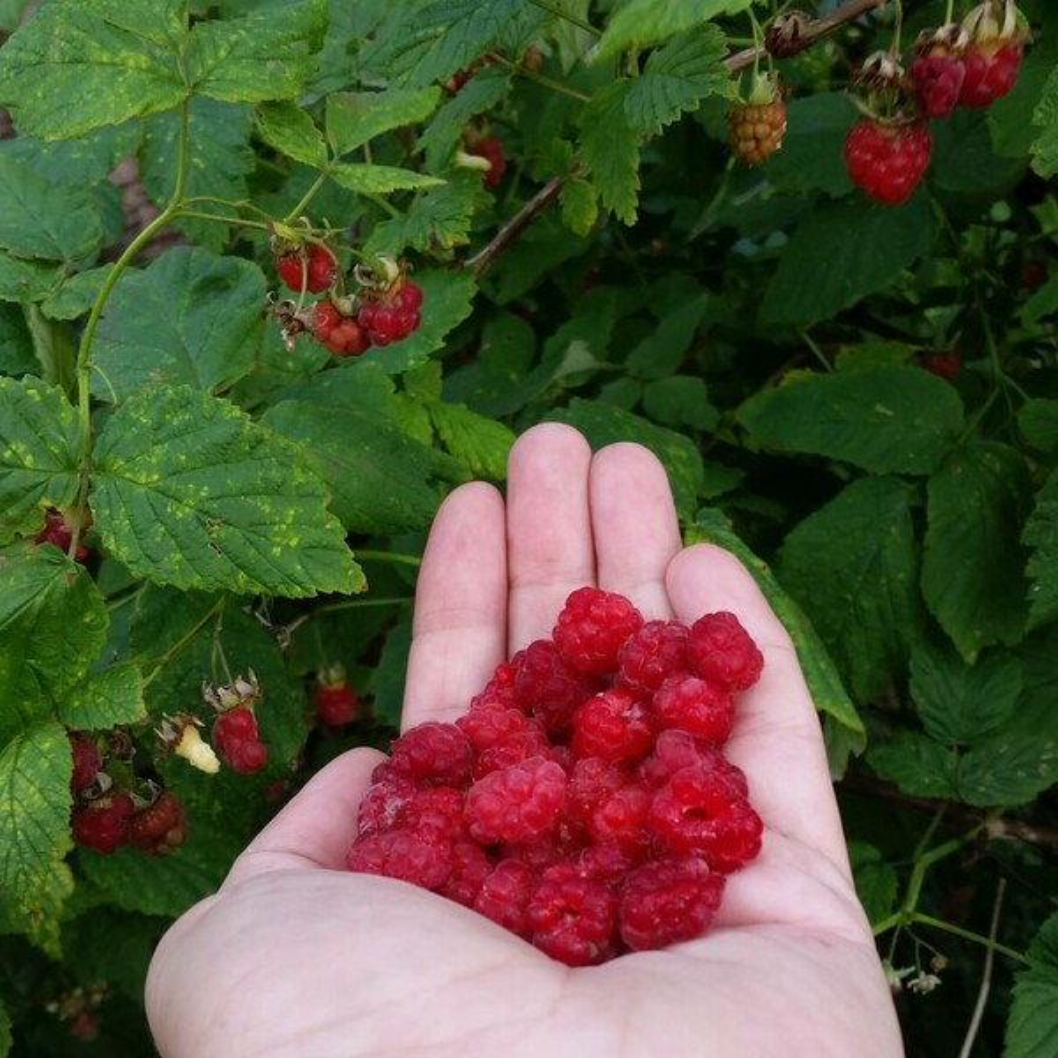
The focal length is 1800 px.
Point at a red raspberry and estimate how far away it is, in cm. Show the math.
Location: (706, 819)
Edge pixels: (658, 790), (759, 850)
Size in pixels = √((759 − 658)² + (850 − 790)²) = 117 px
True size ≈ 2.2 cm
Distance from the camera = focal length × true size / size in pixels = 1800 × 2.2 / 117 = 33.8 cm
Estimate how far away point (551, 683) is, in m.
0.387
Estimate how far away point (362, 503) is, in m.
0.378
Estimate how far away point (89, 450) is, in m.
0.347
